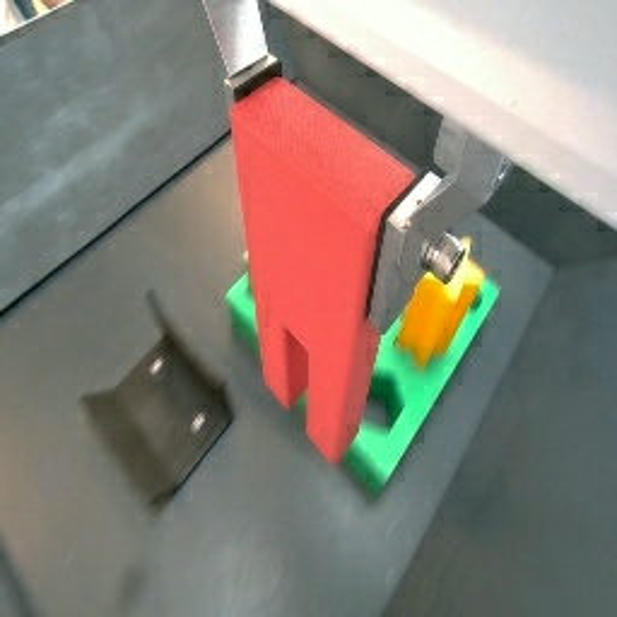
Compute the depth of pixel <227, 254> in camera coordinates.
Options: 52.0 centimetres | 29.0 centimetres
52.0 centimetres
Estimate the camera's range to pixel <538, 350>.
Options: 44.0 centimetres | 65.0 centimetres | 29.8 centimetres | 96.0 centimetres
44.0 centimetres
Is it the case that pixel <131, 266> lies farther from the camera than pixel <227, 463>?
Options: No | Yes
Yes
